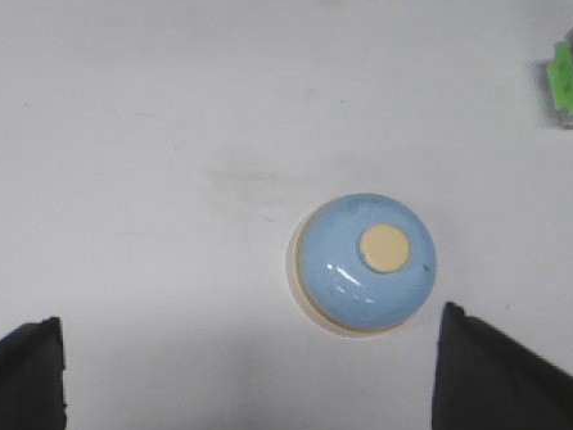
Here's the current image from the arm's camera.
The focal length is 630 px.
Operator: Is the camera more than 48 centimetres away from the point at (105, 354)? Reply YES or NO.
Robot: NO.
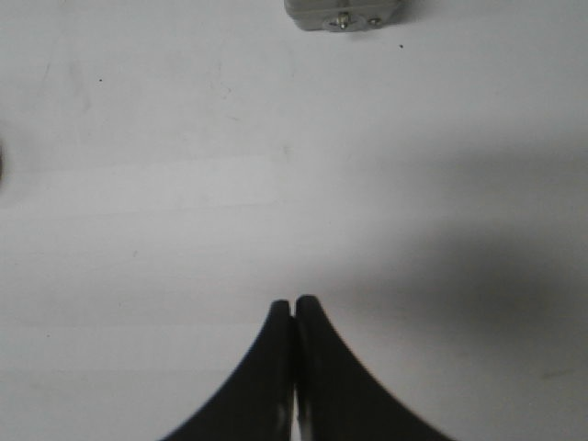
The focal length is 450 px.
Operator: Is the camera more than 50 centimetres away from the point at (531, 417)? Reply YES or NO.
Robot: NO.
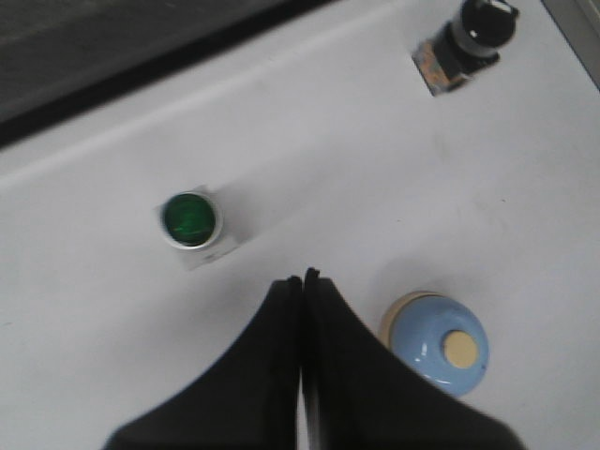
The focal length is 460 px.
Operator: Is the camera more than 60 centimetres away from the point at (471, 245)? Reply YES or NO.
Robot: NO.
